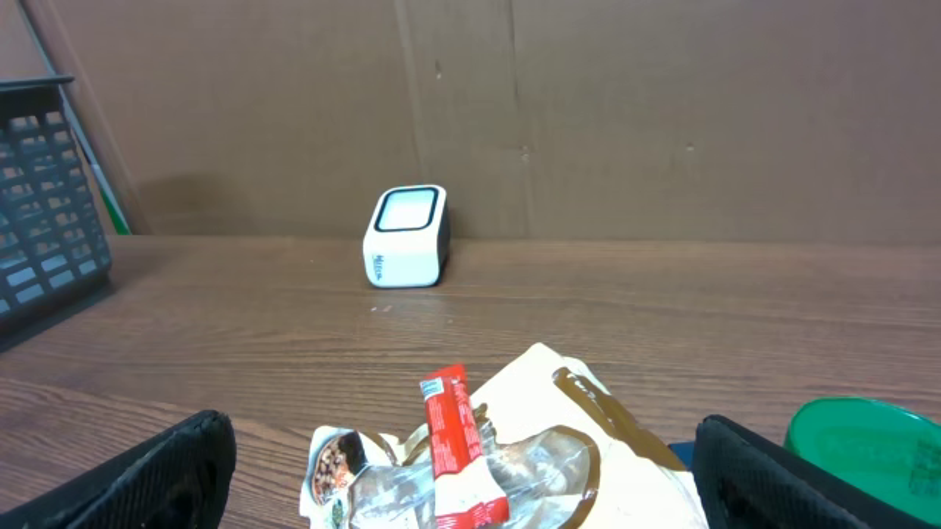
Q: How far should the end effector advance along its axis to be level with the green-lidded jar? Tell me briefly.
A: 8.4 centimeters ahead.
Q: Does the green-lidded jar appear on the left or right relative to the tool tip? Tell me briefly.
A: Going by the photo, right.
